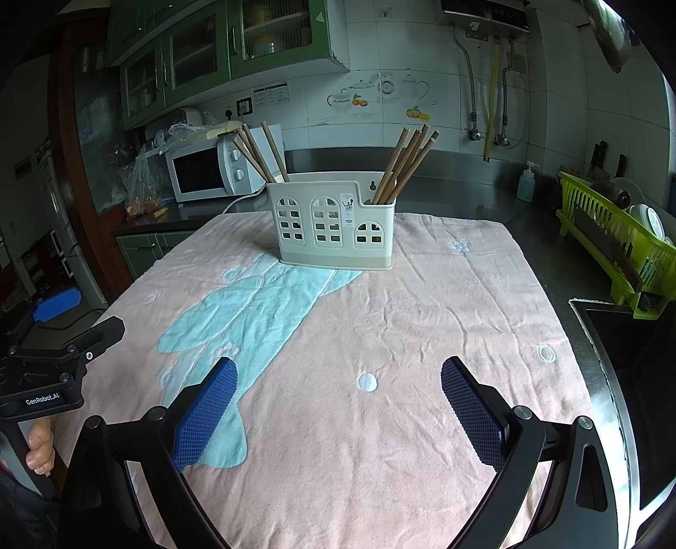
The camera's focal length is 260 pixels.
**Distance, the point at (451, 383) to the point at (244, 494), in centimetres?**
19.7 cm

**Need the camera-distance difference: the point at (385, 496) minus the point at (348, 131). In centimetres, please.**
-82.6 cm

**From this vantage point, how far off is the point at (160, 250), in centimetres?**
90.6 cm

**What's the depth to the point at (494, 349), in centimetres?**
26.1 cm

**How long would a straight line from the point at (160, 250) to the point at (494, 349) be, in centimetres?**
115.5 cm

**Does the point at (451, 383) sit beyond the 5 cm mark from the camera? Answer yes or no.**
yes

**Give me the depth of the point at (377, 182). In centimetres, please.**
38.0 cm

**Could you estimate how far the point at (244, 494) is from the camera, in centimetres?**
15.9 cm

